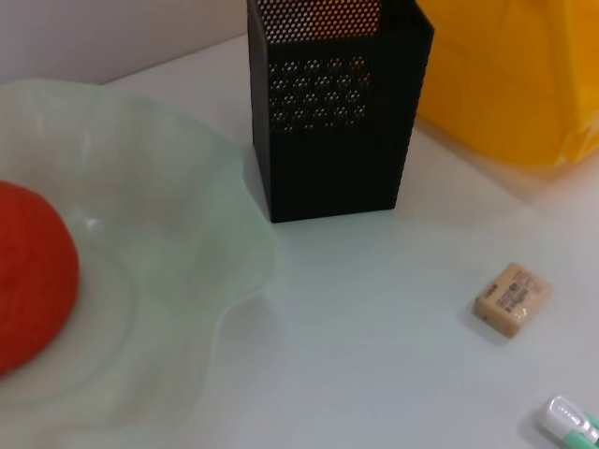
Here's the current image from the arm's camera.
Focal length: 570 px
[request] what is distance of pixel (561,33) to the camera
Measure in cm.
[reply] 26.3cm
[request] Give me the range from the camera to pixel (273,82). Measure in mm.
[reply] 243mm
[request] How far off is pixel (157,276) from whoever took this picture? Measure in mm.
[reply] 281mm
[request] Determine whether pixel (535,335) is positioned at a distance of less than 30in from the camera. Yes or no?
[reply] yes
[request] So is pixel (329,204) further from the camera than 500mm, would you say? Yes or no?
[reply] no
